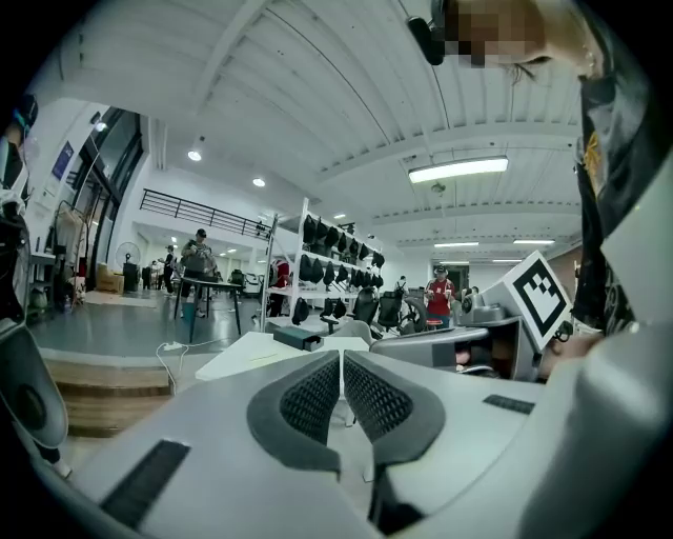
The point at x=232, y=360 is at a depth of 0.60 m.
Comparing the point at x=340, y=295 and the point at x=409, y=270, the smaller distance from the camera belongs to the point at x=340, y=295.
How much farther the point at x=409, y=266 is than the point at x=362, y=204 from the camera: 1.53 m.
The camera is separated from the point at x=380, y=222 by 3.77 m.
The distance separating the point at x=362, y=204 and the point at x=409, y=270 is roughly 2.67 m.
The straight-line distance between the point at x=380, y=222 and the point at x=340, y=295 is 2.52 m.
